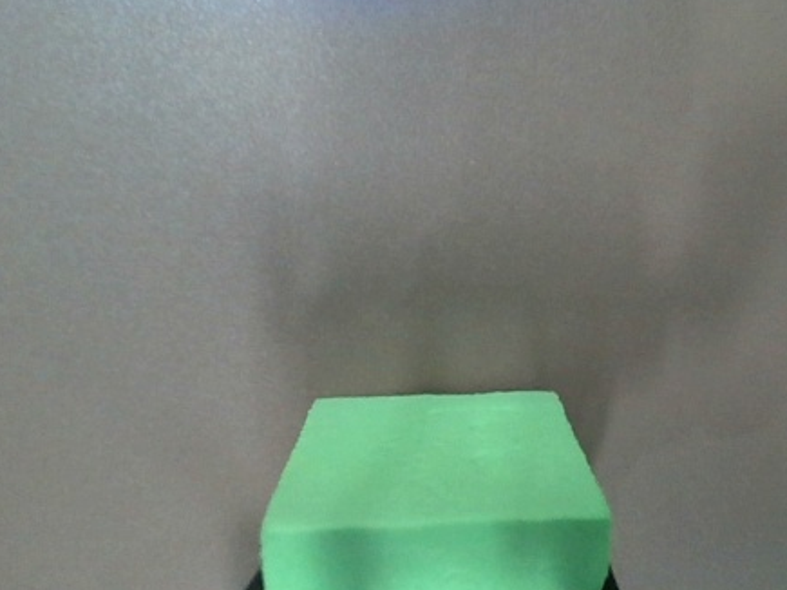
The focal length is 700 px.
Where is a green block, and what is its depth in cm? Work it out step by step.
Pixel: (435, 536)
Opposite edges: (263, 568), (606, 568)
Size in the image = 606 - 263 = 343 px
True size: about 5.6 cm
Depth = focal length * true size / size in the image = 700 * 5.6 / 343 = 11.4 cm
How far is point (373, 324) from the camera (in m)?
0.168
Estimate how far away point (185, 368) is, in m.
0.163
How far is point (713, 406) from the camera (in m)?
0.186
